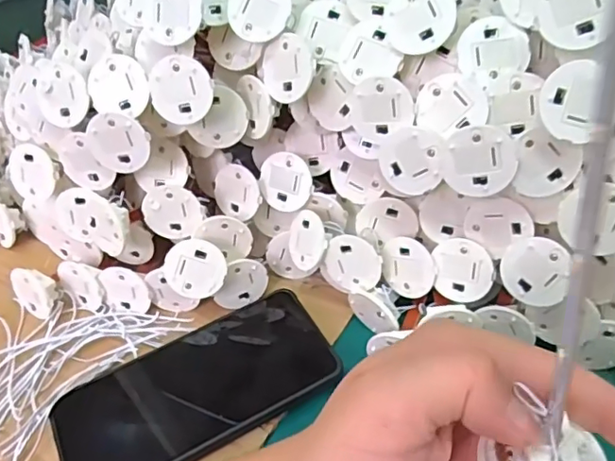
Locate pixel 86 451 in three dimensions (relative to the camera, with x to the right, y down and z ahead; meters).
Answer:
(-0.122, 0.122, 0.314)

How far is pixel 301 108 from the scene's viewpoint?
1.174ft

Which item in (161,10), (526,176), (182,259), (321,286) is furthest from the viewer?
(321,286)

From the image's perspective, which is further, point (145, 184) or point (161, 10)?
point (145, 184)

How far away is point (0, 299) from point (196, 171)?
0.184m

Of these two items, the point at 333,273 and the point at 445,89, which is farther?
the point at 333,273

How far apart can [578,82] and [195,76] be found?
0.204 m

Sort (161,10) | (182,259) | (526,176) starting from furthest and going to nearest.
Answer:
(182,259) > (161,10) > (526,176)

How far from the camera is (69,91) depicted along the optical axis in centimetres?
35.2

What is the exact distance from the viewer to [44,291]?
0.383 meters

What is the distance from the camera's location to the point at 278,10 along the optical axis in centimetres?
32.9

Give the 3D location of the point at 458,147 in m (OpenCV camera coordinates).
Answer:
(0.078, -0.043, 0.292)

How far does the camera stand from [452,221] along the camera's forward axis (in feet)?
1.105

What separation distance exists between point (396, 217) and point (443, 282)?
50 millimetres

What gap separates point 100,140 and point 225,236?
96 mm

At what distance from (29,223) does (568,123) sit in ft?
1.298

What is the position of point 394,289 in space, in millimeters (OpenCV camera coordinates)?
(56, 38, 363)

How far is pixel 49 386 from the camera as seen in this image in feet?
1.165

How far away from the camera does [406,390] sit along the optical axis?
166 millimetres

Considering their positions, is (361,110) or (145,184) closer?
(361,110)

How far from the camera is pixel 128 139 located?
34.2 centimetres

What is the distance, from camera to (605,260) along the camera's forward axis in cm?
31.7

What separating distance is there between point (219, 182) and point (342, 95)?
109mm
